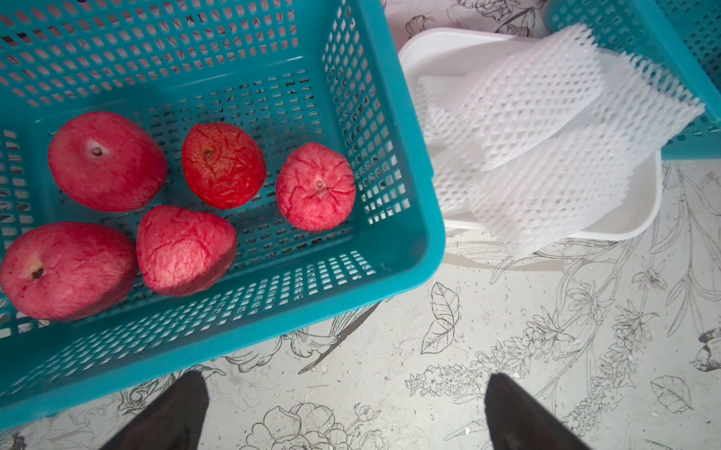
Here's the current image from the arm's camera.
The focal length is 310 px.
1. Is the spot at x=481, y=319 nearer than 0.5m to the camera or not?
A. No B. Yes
B.
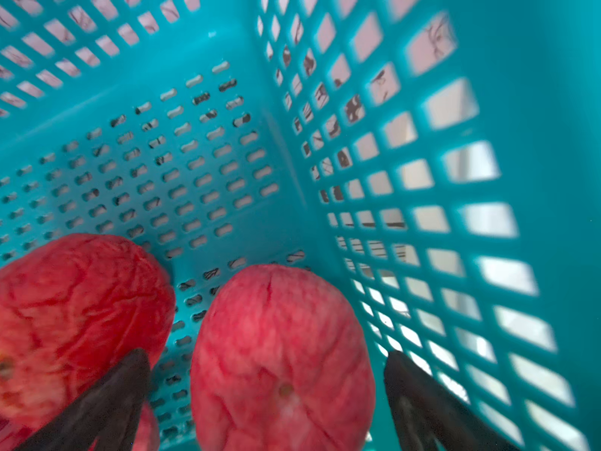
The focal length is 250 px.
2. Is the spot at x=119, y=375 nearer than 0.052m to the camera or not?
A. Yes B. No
B.
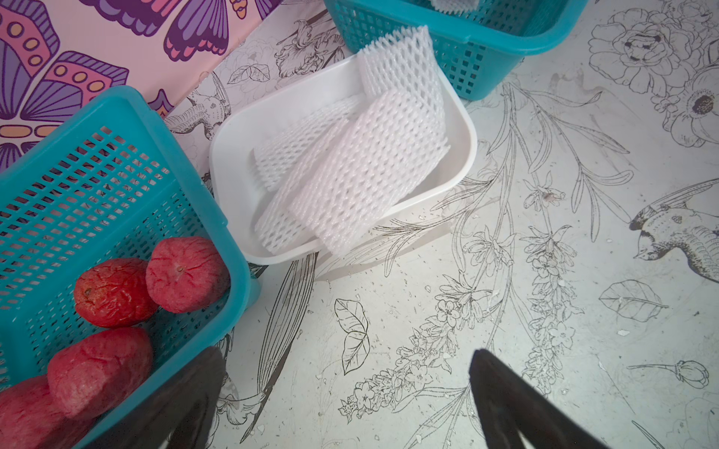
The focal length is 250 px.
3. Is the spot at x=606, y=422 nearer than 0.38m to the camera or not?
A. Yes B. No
A.
